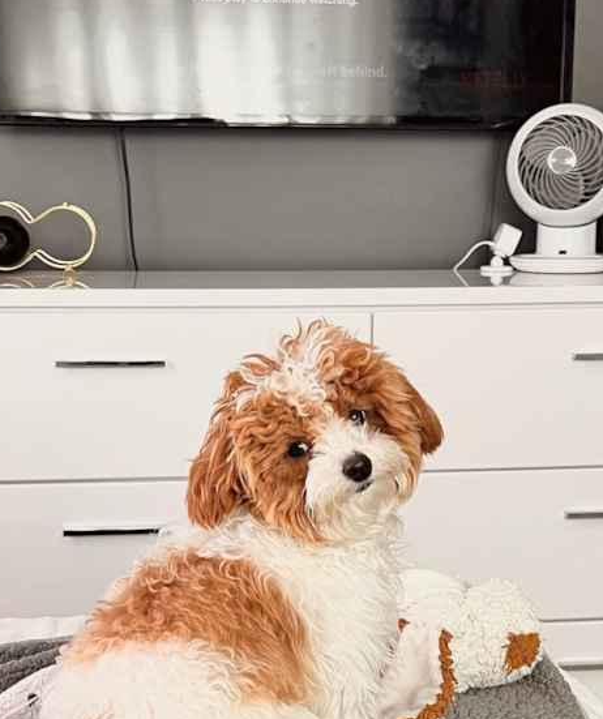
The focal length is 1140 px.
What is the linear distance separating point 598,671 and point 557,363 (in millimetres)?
654

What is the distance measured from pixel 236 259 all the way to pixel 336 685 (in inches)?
70.5

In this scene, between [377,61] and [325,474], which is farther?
[377,61]

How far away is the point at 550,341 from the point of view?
2251 millimetres

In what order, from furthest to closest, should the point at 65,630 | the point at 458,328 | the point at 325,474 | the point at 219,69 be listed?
1. the point at 219,69
2. the point at 458,328
3. the point at 65,630
4. the point at 325,474

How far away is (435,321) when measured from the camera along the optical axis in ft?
7.27

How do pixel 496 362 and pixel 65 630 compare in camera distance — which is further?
pixel 496 362

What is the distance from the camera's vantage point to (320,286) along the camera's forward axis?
7.35 feet

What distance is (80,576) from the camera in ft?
7.36

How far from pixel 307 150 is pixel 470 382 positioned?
2.67 feet

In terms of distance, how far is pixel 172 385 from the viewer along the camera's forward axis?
2196mm

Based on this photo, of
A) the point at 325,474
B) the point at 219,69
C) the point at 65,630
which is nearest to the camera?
the point at 325,474

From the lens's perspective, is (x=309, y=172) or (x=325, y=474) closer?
(x=325, y=474)

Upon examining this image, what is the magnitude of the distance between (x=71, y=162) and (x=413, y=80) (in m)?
0.82

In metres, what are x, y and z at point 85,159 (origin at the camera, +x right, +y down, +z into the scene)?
(-0.51, -0.47, 2.69)

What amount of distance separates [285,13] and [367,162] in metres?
0.40

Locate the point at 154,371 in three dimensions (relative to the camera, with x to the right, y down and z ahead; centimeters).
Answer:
(-28, 2, 219)

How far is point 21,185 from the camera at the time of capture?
2.69m

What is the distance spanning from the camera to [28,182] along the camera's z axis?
8.84ft

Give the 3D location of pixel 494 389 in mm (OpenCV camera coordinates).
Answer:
(382, 60, 2250)

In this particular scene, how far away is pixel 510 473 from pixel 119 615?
1377mm

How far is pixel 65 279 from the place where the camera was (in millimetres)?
2320

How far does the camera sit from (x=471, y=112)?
270cm
